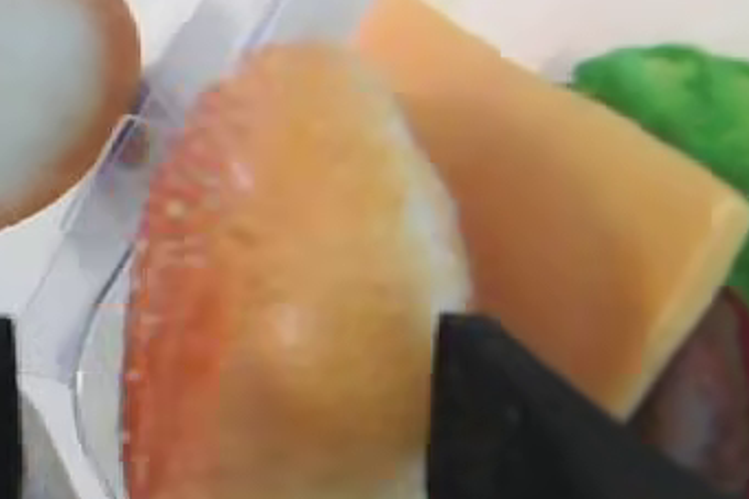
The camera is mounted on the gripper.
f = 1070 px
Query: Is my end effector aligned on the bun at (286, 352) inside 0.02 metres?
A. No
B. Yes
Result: B
